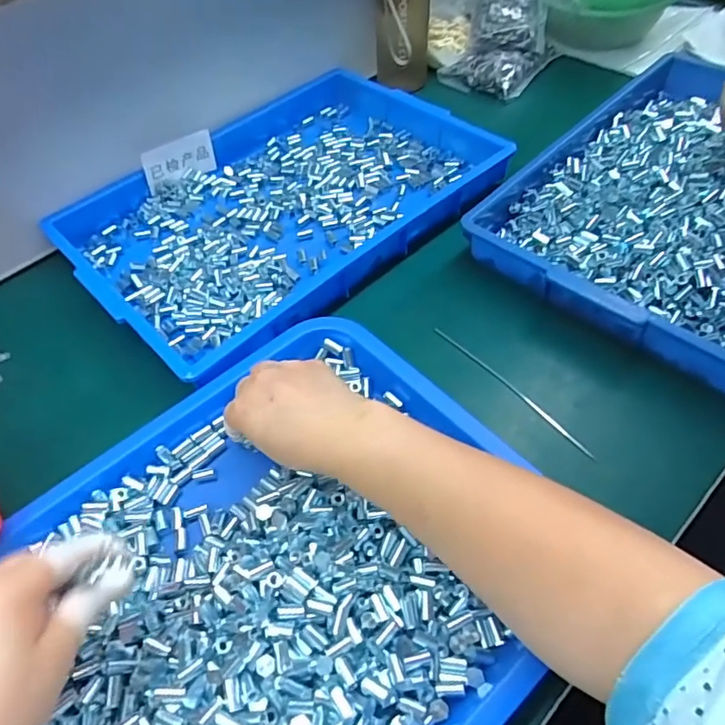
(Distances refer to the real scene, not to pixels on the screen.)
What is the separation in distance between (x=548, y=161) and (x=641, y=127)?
122 mm

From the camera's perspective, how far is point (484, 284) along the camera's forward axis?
54.0cm

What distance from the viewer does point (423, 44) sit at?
2.310 feet

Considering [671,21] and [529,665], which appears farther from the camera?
[671,21]

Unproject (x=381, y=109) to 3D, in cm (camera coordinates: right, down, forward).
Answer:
(2.3, -31.8, 68.7)

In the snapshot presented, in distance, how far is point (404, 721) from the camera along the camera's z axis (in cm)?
30.7

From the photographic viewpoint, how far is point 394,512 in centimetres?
31.9

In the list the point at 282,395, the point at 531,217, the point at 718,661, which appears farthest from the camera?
the point at 531,217

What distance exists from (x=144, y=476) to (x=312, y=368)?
0.157m

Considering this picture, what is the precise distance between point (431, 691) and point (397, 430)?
0.151 m

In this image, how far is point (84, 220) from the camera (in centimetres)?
59.2

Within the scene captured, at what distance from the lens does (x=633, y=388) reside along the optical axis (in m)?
0.470

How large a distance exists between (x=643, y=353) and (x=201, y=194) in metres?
0.490

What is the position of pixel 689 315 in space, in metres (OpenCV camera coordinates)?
(0.277, -0.040, 0.463)

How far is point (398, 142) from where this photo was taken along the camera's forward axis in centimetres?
66.2

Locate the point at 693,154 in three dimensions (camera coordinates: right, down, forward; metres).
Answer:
(0.340, -0.214, 0.562)

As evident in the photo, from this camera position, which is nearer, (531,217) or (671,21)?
(531,217)

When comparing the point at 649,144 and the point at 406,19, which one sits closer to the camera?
the point at 649,144

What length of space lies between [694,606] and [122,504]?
0.357 metres

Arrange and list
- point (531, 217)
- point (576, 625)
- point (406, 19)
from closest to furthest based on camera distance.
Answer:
1. point (576, 625)
2. point (531, 217)
3. point (406, 19)

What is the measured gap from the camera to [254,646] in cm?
31.9

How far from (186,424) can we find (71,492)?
0.303 feet

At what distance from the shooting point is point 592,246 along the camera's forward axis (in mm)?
510
